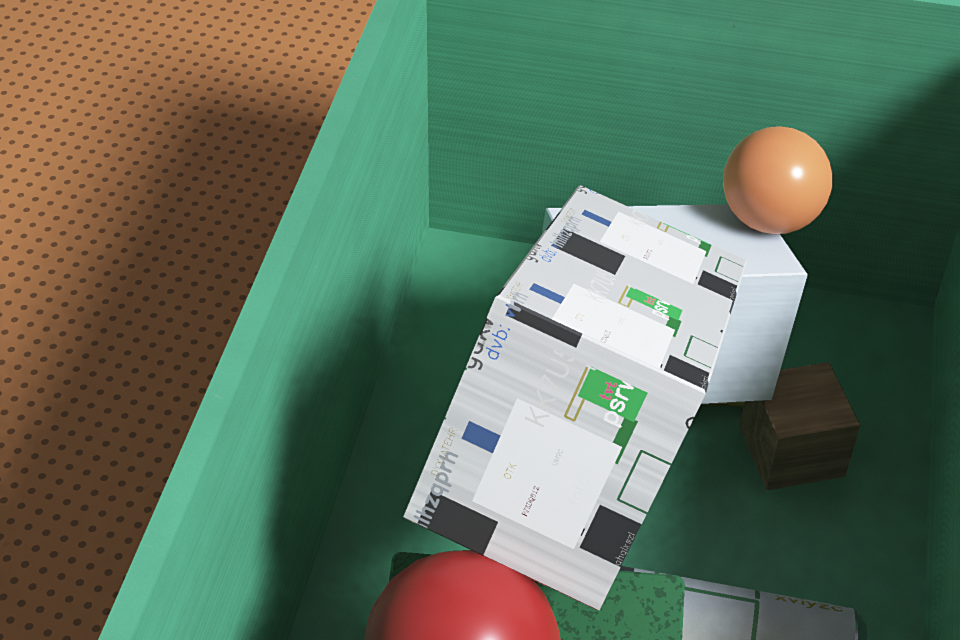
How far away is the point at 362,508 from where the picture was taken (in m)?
0.681

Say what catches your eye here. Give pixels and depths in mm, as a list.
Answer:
- cube (801, 428): 668 mm
- box (579, 395): 476 mm

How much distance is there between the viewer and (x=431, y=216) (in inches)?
31.19

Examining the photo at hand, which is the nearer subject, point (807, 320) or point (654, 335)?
point (654, 335)

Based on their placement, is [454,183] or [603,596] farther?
[454,183]

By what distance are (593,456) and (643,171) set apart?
28.6 centimetres

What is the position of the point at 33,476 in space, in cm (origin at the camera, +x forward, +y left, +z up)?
(69.3, 19.0, -6.7)

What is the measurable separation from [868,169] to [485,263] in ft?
0.605

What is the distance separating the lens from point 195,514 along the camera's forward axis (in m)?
0.485

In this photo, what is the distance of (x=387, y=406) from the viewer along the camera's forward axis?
719mm

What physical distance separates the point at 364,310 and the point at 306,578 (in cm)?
11.2

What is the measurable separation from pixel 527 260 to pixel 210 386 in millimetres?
106

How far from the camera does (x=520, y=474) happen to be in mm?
490

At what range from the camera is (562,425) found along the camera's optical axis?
481 mm

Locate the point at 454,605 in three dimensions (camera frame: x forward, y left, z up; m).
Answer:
(0.483, 0.008, -0.085)

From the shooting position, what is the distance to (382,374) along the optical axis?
0.732 m

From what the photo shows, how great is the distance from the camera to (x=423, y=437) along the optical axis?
70.7 cm

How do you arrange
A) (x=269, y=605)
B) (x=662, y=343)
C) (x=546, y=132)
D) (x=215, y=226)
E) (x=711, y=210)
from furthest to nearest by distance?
(x=215, y=226), (x=546, y=132), (x=711, y=210), (x=269, y=605), (x=662, y=343)
